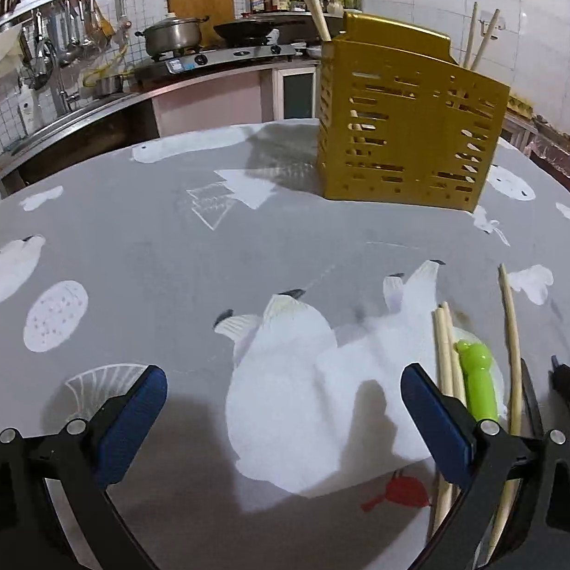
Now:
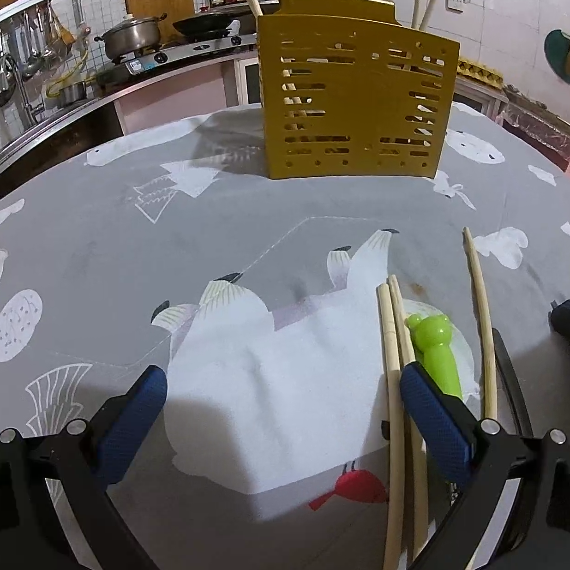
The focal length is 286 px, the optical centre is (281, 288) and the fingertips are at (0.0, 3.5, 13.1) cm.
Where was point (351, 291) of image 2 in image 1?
[404, 315]
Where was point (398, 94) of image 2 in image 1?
[452, 131]
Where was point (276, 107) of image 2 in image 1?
[340, 132]
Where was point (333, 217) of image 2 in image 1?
[387, 244]
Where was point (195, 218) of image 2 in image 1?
[255, 230]
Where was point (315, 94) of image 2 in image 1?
[378, 124]
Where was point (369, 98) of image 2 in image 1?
[426, 133]
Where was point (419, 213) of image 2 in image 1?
[461, 246]
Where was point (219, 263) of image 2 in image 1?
[281, 277]
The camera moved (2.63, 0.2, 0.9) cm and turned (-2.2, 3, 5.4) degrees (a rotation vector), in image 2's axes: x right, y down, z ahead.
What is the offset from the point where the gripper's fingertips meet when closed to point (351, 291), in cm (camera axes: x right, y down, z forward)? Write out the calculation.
Match in image 1: (404, 315)
Lens distortion: too large to triangulate
Depth ≈ 14.6 cm
Right of the camera = (x - centre x) * depth / focal length = (351 - 281) * 14.6 / 286 = 3.6 cm
Down from the camera = (y - centre y) * depth / focal length = (291 - 288) * 14.6 / 286 = 0.2 cm
Offset = (right, down, depth) - fingertips = (3.6, 0.2, 14.6) - (0.0, 3.5, 13.1) = (3.6, -3.3, 1.5) cm
Between the fingers? no
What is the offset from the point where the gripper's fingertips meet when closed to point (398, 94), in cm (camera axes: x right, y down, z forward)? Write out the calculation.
Match in image 1: (452, 131)
Lens distortion: too large to triangulate
Depth ≈ 16.3 cm
Right of the camera ≈ 8.6 cm
Down from the camera ≈ -14.4 cm
Offset = (right, down, depth) - fingertips = (8.6, -14.4, 16.3) - (0.0, 3.5, 13.1) = (8.6, -17.9, 3.2) cm
Between the fingers? no
